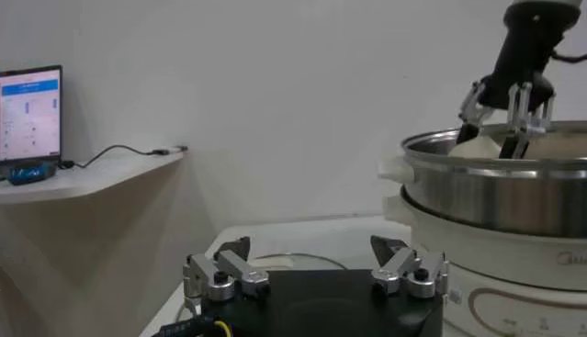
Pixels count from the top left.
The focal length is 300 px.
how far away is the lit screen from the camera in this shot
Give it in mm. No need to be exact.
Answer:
Somewhere near 756 mm.
